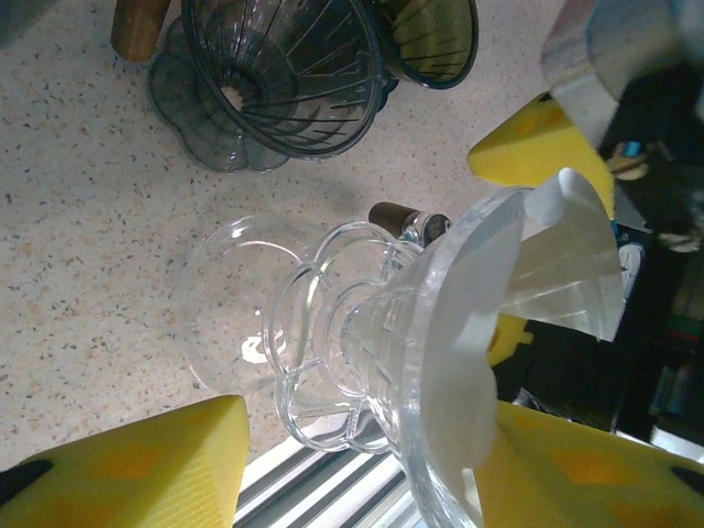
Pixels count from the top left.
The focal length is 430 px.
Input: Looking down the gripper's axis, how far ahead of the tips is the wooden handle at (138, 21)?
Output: 5.7 inches in the pointing direction.
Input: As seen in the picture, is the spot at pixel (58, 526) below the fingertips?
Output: Yes.
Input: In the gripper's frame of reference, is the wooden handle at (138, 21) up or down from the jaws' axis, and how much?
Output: You'd move 3.3 inches up.
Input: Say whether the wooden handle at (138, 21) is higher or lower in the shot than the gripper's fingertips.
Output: The wooden handle at (138, 21) is higher in the shot.
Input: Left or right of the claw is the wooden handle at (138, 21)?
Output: The wooden handle at (138, 21)? left.
